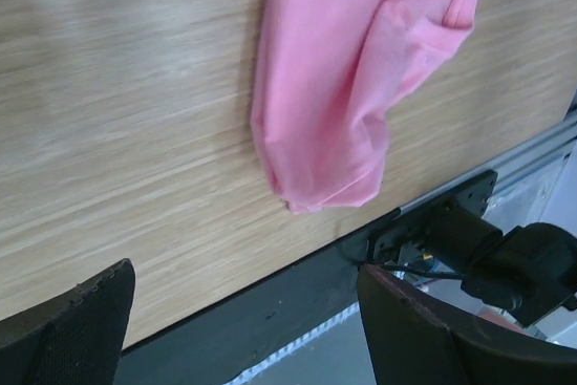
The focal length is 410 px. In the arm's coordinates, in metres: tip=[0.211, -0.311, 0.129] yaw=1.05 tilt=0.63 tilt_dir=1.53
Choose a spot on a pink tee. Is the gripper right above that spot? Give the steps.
Pink tee: pixel (356, 34)
Spot straight below the gripper: (135, 151)
Gap right in the image ≈ 0.139 m
Gap up in the image ≈ 0.052 m
Image right, in the arm's axes = (cos(yaw), sin(yaw)) = (cos(1.05), sin(1.05)) = (0.498, 0.867)
Image up, in the arm's axes = (-sin(yaw), cos(yaw)) = (-0.867, 0.498)
Move = gap right · image right + gap up · image up = 0.139 · (0.498, 0.867) + 0.052 · (-0.867, 0.498) = (0.024, 0.146) m
New position = tip + move = (0.211, -0.311) + (0.024, 0.146) = (0.235, -0.165) m
Length of the move = √(0.024² + 0.146²) = 0.148 m
Lined up (within 0.02 m)? 0.148 ≥ 0.02, so no
